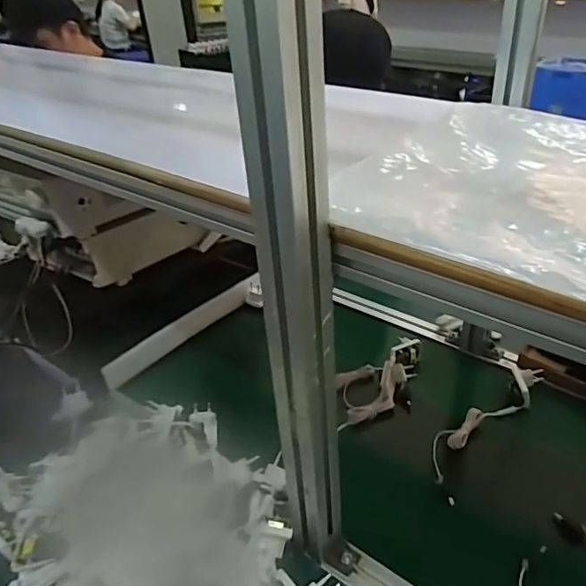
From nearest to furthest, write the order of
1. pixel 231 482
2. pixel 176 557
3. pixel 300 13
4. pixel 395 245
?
pixel 300 13, pixel 395 245, pixel 176 557, pixel 231 482

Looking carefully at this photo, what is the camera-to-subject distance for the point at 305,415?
0.440 meters

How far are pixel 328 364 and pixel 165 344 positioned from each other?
1.753 ft

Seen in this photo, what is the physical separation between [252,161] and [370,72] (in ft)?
3.152

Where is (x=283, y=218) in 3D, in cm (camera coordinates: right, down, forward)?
(-0.2, -4.9, 34.6)

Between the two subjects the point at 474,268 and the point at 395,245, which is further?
the point at 395,245

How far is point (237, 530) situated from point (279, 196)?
380 mm

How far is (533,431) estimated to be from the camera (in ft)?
3.292

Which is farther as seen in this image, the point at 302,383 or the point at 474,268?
the point at 302,383

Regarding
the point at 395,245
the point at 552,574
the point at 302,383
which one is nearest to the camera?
the point at 395,245

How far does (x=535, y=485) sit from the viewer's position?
3.293 feet

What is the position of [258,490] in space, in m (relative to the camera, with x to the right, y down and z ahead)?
(-0.032, 0.234, 0.591)

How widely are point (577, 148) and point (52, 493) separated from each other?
67.0 cm

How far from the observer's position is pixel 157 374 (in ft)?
3.029

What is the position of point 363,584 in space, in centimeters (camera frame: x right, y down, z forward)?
(8.3, 32.2, 53.1)

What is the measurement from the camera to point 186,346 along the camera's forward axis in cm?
94.4

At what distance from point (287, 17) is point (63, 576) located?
0.524m

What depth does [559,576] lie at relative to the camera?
0.861 meters

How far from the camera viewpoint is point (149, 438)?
2.108ft

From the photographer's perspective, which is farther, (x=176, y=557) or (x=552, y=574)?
(x=552, y=574)

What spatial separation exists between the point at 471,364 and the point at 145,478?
55.3 cm

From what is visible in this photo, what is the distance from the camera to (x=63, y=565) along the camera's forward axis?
0.516m

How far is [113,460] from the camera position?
61.9cm
